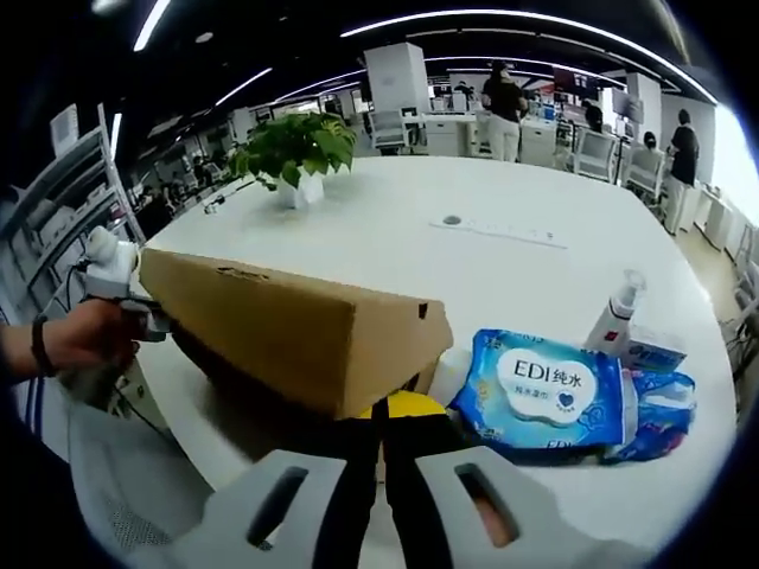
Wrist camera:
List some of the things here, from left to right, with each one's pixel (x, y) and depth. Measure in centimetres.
white office chair: [216, 172]; 454.2 cm
green potted plant: [291, 154]; 55.9 cm
white office chair: [389, 130]; 282.1 cm
blue wet wipes pack: [520, 391]; 17.7 cm
white power strip: [536, 236]; 41.9 cm

